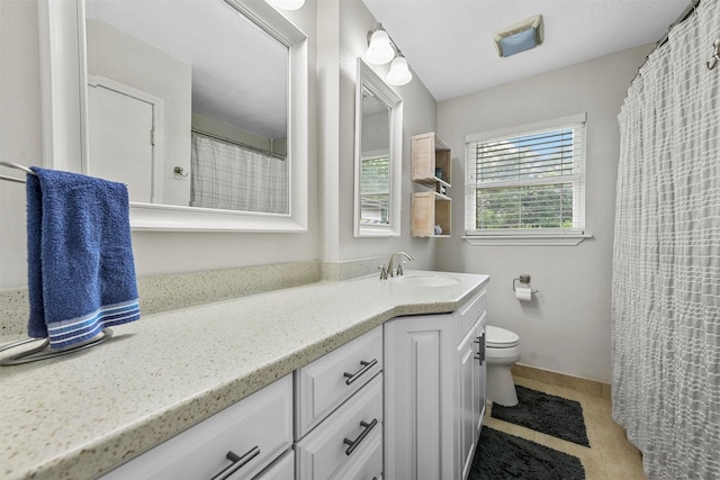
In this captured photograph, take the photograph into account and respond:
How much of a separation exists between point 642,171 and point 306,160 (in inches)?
66.2

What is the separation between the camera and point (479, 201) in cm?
252

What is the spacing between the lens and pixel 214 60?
1.01 meters

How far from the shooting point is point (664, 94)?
133 centimetres

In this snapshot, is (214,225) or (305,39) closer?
(214,225)

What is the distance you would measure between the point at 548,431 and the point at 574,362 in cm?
70

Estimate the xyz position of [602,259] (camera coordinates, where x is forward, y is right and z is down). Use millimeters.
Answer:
(2018, 1687, 133)

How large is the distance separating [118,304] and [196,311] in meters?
0.23

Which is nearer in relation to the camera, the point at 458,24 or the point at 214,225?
the point at 214,225

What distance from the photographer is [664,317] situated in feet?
4.03

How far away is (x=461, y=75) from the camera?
2.27 meters

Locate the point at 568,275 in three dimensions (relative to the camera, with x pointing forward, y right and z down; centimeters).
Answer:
(212, 153, 26)

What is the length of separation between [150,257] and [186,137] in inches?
15.4

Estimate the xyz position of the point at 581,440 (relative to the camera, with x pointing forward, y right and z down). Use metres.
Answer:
(1.58, 1.20, 1.09)

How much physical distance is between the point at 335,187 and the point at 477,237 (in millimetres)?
1555

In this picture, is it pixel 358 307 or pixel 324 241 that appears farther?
pixel 324 241

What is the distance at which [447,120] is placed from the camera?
2.64m

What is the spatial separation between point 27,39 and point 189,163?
394 mm

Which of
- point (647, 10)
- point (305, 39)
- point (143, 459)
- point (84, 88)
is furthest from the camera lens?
point (647, 10)

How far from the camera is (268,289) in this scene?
1.14 m

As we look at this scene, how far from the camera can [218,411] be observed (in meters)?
0.44

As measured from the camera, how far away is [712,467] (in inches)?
38.8

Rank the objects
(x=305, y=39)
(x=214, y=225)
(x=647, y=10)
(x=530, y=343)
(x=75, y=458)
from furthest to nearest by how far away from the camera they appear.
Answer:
(x=530, y=343) > (x=647, y=10) > (x=305, y=39) > (x=214, y=225) > (x=75, y=458)
